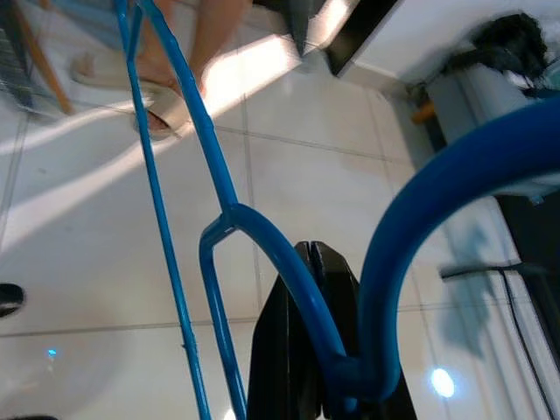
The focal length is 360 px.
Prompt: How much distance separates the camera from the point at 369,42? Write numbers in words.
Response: one thousand one hundred eighty-five millimetres

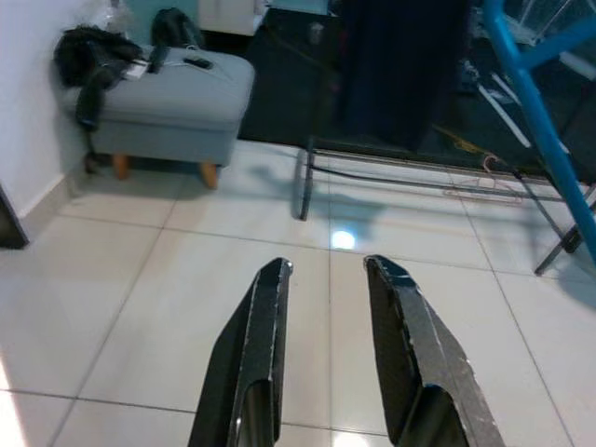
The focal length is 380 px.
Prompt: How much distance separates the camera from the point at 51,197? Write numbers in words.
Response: one thousand seventy-five millimetres

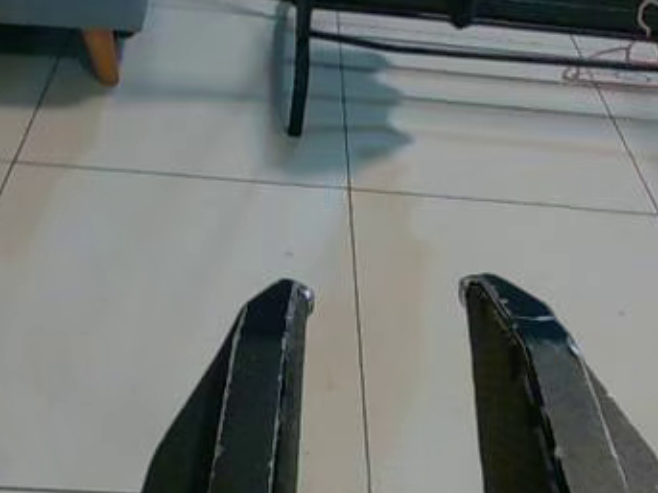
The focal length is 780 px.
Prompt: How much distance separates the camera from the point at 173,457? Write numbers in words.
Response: seventy-nine millimetres

